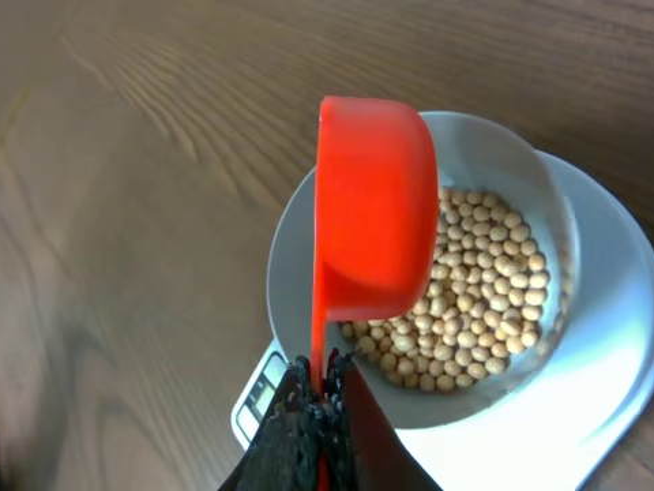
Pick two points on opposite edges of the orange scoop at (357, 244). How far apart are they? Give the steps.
Real size ≈ 2.7 cm
Edges: (315, 243), (433, 246)
Size in pixels = √((433 - 315)² + (246 - 243)²) = 118 px
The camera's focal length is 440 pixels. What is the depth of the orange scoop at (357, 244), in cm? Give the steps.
Distance from the camera = focal length · real size / size in pixels = 440 · 2.7 / 118 = 10.1 cm
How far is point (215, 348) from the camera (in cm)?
31.5
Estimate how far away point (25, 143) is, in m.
0.657
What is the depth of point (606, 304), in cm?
15.8
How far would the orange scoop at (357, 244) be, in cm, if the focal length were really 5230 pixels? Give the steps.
Distance from the camera = focal length · real size / size in pixels = 5230 · 2.7 / 118 = 119.7 cm
